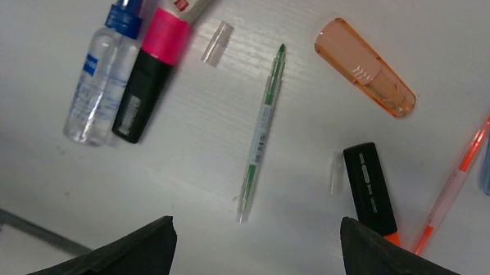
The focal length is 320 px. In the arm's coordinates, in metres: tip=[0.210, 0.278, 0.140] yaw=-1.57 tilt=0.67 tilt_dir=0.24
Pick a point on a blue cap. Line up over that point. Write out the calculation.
Blue cap: at (123, 19)
Spot straight below the gripper: (289, 176)
Error right in the image ≈ -0.118 m
Error up in the image ≈ 0.116 m
Image right, in the arm's axes = (cos(yaw), sin(yaw)) = (cos(-1.57), sin(-1.57)) = (0.001, -1.000)
Image up, in the arm's axes = (-sin(yaw), cos(yaw)) = (1.000, 0.001)
Move = error right × image right + error up × image up = -0.118 × (0.001, -1.000) + 0.116 × (1.000, 0.001) = (0.116, 0.118) m
New position = tip + move = (0.210, 0.278) + (0.116, 0.118) = (0.326, 0.396) m
Length of the move = √(0.116² + 0.118²) = 0.165 m
Already lined up (within 0.02 m)? 0.165 ≥ 0.02, so no
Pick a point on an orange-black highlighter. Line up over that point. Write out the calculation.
Orange-black highlighter: at (374, 209)
Spot straight below the gripper: (289, 176)
Error right in the image ≈ 0.067 m
Error up in the image ≈ -0.021 m
Image right, in the arm's axes = (cos(yaw), sin(yaw)) = (cos(-1.57), sin(-1.57)) = (0.001, -1.000)
Image up, in the arm's axes = (-sin(yaw), cos(yaw)) = (1.000, 0.001)
Move = error right × image right + error up × image up = 0.067 × (0.001, -1.000) + (-0.021) × (1.000, 0.001) = (-0.021, -0.067) m
New position = tip + move = (0.210, 0.278) + (-0.021, -0.067) = (0.189, 0.211) m
Length of the move = √((-0.021)² + (-0.067)²) = 0.070 m
Already lined up (within 0.02 m)? 0.070 ≥ 0.02, so no
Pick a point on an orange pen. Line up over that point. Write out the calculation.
Orange pen: at (455, 182)
Spot straight below the gripper: (289, 176)
Error right in the image ≈ 0.128 m
Error up in the image ≈ 0.000 m
Image right, in the arm's axes = (cos(yaw), sin(yaw)) = (cos(-1.57), sin(-1.57)) = (0.001, -1.000)
Image up, in the arm's axes = (-sin(yaw), cos(yaw)) = (1.000, 0.001)
Move = error right × image right + error up × image up = 0.128 × (0.001, -1.000) + 0.000 × (1.000, 0.001) = (0.000, -0.128) m
New position = tip + move = (0.210, 0.278) + (0.000, -0.128) = (0.210, 0.150) m
Length of the move = √(0.000² + (-0.128)²) = 0.128 m
Already lined up (within 0.02 m)? 0.128 ≥ 0.02, so no
